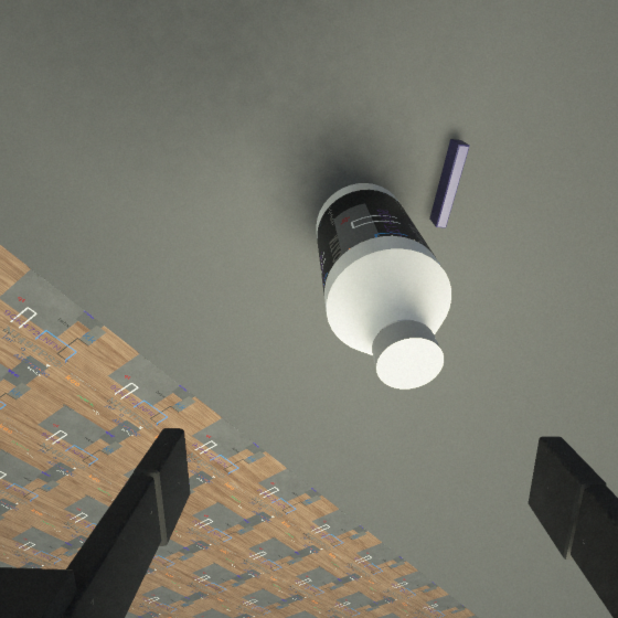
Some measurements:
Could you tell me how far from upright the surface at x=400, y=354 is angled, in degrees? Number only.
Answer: 90
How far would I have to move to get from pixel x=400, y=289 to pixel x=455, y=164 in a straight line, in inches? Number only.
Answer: 5
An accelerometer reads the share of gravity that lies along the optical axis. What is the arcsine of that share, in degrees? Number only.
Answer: 56
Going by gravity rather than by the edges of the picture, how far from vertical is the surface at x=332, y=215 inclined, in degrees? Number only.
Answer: 0
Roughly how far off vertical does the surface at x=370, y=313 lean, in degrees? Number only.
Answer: 34
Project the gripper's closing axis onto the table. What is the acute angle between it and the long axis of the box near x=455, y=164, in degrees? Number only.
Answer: 84
